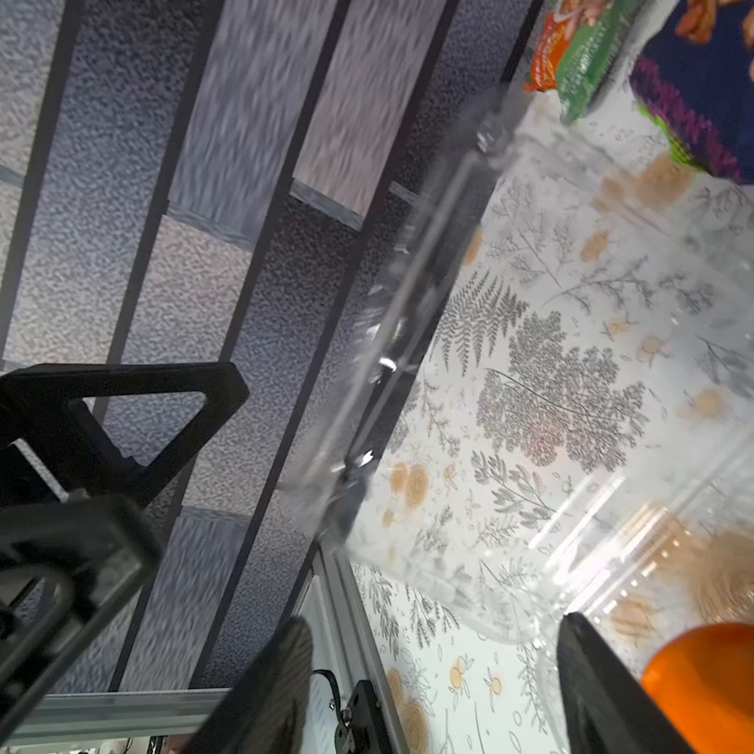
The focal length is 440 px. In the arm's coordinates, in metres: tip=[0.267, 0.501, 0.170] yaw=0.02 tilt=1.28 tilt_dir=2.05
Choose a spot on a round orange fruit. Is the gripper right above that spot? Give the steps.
Round orange fruit: pixel (722, 683)
Where the gripper would land: (674, 658)
Error right in the image: about 0.014 m
Error up in the image: about -0.006 m
Image right, in the arm's axes = (cos(yaw), sin(yaw)) = (cos(0.02), sin(0.02)) = (1.000, 0.020)
Image up, in the arm's axes = (-sin(yaw), cos(yaw)) = (-0.020, 1.000)
Move = error right * image right + error up * image up = 0.014 * (1.000, 0.020) + (-0.006) * (-0.020, 1.000) = (0.014, -0.006) m
New position = tip + move = (0.267, 0.501) + (0.014, -0.006) = (0.281, 0.495) m
Length of the move = sqrt(0.014^2 + (-0.006)^2) = 0.015 m
Lined up (within 0.02 m)? 0.015 < 0.02, so yes
